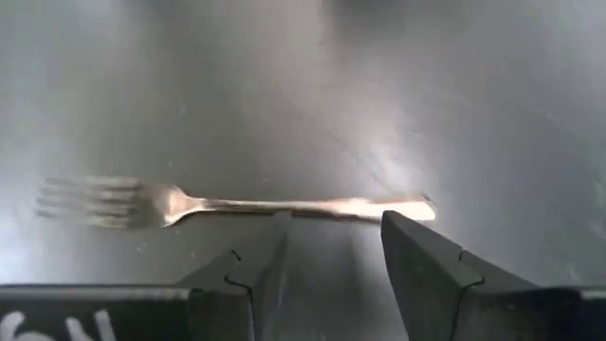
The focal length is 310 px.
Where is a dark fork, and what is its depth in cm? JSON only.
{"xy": [237, 206], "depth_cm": 15.4}
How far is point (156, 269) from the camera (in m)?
0.148
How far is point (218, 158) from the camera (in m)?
0.161
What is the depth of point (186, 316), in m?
0.035
